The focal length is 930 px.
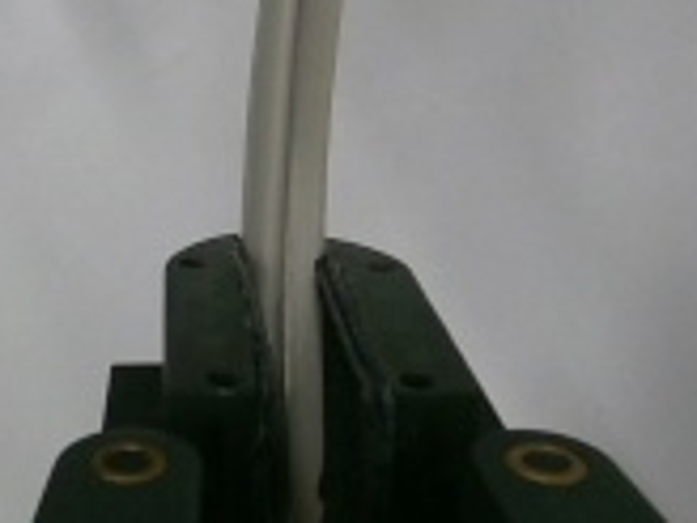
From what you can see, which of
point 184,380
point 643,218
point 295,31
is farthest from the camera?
point 643,218

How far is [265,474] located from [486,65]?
11.6cm

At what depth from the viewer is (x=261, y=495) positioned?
8.0 cm

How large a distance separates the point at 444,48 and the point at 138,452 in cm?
13.0

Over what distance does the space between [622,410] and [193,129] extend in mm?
93

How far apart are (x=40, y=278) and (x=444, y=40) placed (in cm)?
9.1

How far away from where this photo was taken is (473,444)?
0.237ft

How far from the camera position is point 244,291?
0.091m

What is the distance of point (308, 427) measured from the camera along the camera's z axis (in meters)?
0.091

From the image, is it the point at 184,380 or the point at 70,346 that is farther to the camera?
the point at 70,346

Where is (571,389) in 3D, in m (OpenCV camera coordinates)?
(0.035, 0.021, 0.158)

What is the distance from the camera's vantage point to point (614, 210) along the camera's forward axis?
0.166 meters

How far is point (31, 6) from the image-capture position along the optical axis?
19.9cm

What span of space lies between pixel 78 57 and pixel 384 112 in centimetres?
6.8

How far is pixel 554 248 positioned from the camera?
166 millimetres

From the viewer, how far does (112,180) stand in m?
0.182

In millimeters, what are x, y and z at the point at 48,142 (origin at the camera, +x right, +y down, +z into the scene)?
(-63, -25, 187)

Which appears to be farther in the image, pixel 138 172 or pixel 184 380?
pixel 138 172

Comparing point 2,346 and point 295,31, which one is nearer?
point 295,31

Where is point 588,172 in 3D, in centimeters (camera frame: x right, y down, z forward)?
(4.1, -1.6, 16.9)

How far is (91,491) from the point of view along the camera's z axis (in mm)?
63

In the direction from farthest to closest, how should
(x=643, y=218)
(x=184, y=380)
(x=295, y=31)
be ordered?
(x=643, y=218), (x=295, y=31), (x=184, y=380)

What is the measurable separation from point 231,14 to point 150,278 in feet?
0.192
